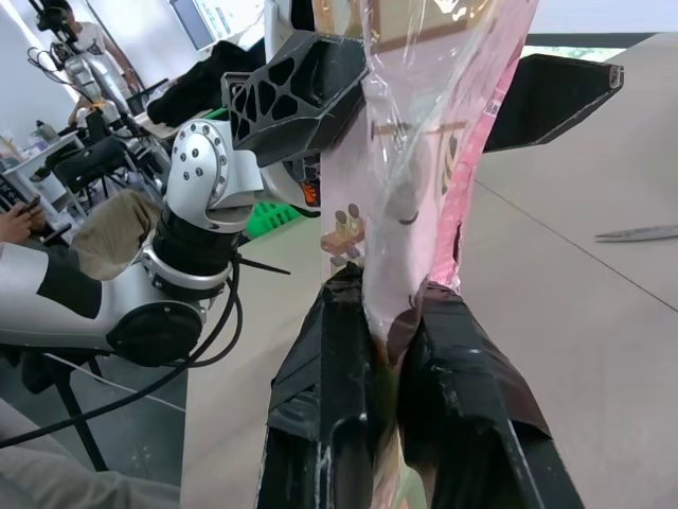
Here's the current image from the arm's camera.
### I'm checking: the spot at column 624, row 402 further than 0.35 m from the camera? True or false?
false

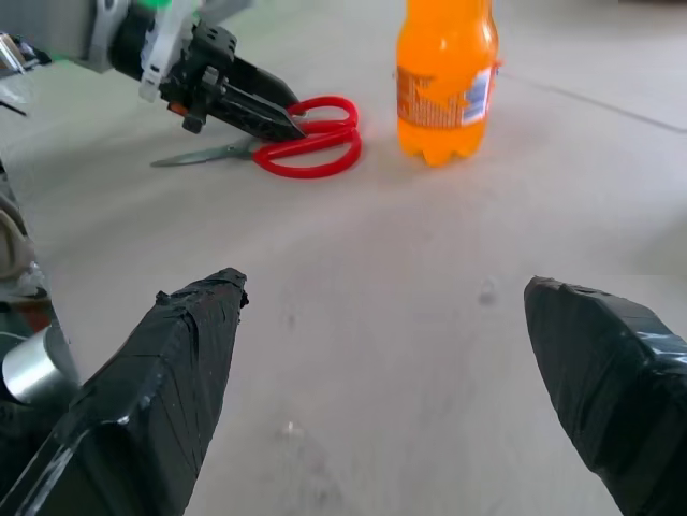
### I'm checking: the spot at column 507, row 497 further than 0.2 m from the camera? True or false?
false

